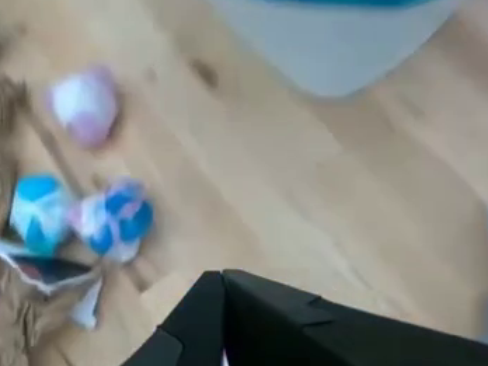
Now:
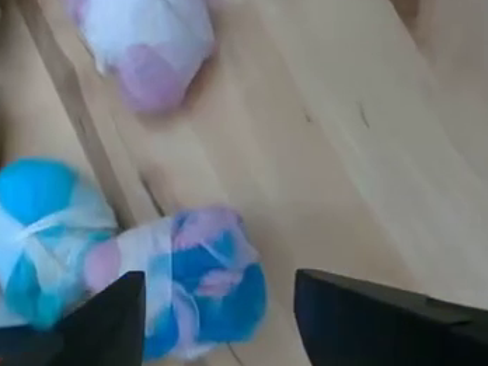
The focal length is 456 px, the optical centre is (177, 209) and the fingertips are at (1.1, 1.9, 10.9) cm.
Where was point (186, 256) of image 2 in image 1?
[112, 199]
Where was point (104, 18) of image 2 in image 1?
[64, 103]
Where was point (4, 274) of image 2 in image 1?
[24, 229]
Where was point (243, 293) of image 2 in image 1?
[141, 213]
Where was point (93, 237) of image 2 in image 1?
[68, 205]
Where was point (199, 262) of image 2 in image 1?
[119, 201]
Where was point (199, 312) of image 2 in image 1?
[121, 224]
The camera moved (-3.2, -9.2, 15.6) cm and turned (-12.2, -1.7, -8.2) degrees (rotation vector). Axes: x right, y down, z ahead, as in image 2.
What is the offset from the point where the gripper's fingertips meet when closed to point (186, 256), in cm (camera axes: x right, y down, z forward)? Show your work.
Same point in image 1: (112, 199)
Lens distortion: small
Corrected for the turn = (112, 199) rotated by (12.2, 1.7, 8.2) degrees = (133, 92)
Parallax in y = 92 - 256 = -164 px
Pixels from centre = 92 - 209 = -117 px
Depth = (focal length * move down - pixels from centre * move ahead) / parallax = (456 * (-9.2) - (-117) * 15.6) / (-164) = (-4195.2 - (-1825.2)) / (-164) = -2370 / (-164) = 14.5 cm
Right of the camera = (x - centre x) * depth / focal length = (186 - 177) * 14.5 / 456 = 0.3 cm
Down from the camera = (y - centre y) * depth / focal length = (256 - 209) * 14.5 / 456 = 1.5 cm
From the fingertips = (right, down, depth) - fingertips = (0.3, 1.5, 14.5) - (1.1, 1.9, 10.9) = (-0.8, -0.4, 3.6) cm
Would closing now pinch that exact spot? no
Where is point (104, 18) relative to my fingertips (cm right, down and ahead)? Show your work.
Same point in image 1: (64, 103)
Lens distortion: small
Corrected for the turn = (64, 103) rotated by (12.2, 1.7, 8.2) degrees = (94, -21)
Parallax in y = -21 - 18 = -39 px
Pixels from centre = -21 - 209 = -230 px
Depth = (focal length * move down - pixels from centre * move ahead) / parallax = (456 * (-9.2) - (-230) * 15.6) / (-39) = (-4195.2 - (-3588)) / (-39) = -607.2 / (-39) = 15.6 cm
Right of the camera = (x - centre x) * depth / focal length = (104 - 177) * 15.6 / 456 = -2.5 cm
Down from the camera = (y - centre y) * depth / focal length = (18 - 209) * 15.6 / 456 = -6.5 cm
From the fingertips = (right, down, depth) - fingertips = (-2.5, -6.5, 15.6) - (1.1, 1.9, 10.9) = (-3.6, -8.4, 4.7) cm
Would closing now pinch that exact spot? no
